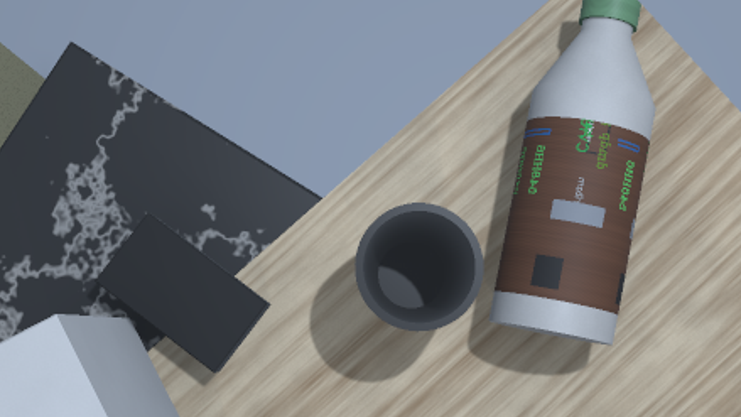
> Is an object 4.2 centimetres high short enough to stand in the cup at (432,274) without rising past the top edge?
yes
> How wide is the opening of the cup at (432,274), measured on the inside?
about 5.2 centimetres
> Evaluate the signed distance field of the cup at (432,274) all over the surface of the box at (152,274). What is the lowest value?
about 5.0 centimetres
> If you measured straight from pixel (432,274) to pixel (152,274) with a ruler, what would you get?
about 14.7 centimetres
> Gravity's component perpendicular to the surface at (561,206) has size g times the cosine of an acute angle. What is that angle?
about 20 deg
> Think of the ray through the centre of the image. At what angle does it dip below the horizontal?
about 84 deg
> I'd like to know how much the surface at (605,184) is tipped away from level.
about 15 deg
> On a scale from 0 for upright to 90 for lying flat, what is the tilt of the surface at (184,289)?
about 90 deg
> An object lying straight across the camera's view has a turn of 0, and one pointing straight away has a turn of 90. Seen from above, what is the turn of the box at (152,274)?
about 37 deg
